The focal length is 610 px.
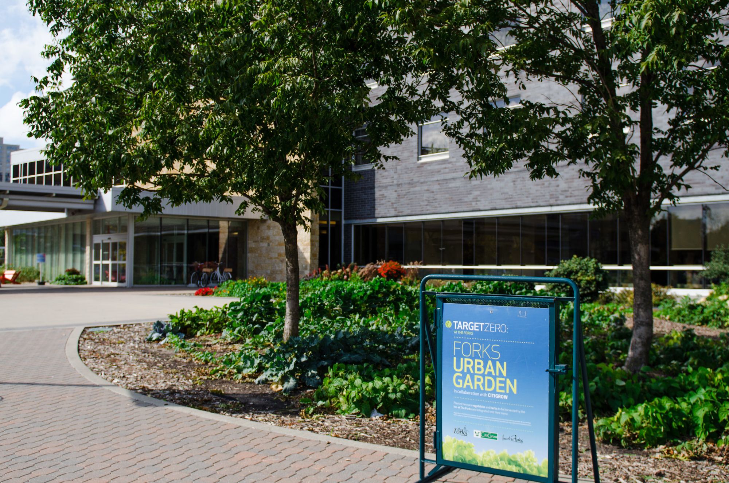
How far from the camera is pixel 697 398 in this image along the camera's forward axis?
5051 millimetres

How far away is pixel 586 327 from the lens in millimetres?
10438

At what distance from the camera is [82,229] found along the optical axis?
108 ft

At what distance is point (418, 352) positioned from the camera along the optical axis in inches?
314

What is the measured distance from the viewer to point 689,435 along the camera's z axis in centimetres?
502

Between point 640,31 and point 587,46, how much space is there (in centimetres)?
260

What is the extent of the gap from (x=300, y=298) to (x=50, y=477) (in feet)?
26.4

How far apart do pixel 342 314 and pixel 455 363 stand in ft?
24.1

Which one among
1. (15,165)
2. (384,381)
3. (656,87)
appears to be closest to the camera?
(384,381)

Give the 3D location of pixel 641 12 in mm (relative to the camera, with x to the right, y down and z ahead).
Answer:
(2445, -2019, 5379)

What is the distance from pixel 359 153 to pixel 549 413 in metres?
5.78

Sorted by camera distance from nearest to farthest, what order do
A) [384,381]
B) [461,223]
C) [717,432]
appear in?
[717,432] → [384,381] → [461,223]

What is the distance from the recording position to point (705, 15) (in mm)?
6520

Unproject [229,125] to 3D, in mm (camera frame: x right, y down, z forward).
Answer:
(-1490, -1286, 6746)

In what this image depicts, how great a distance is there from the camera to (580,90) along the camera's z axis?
26.7ft

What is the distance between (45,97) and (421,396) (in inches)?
270

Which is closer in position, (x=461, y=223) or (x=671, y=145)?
(x=671, y=145)

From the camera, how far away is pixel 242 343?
9953 mm

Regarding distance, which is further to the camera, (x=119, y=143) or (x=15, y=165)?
(x=15, y=165)

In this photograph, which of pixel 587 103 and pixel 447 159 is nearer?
pixel 587 103

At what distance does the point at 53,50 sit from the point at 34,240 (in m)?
34.2

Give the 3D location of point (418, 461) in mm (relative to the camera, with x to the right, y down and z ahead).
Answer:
(403, 1627, 4508)

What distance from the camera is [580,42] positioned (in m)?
14.5
